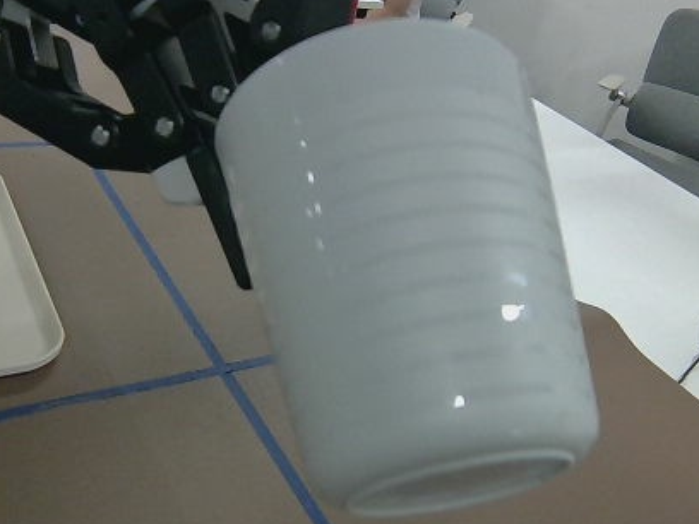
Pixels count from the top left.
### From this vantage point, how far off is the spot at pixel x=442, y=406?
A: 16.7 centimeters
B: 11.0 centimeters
A

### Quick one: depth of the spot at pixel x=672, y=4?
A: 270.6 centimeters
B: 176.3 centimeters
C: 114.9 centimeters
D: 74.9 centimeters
A

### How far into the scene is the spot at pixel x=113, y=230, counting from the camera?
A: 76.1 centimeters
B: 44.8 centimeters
A

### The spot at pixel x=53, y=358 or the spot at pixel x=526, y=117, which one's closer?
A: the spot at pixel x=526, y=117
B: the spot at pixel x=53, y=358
A

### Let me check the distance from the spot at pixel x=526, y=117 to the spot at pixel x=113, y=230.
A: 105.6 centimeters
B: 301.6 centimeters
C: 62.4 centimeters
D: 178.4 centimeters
C

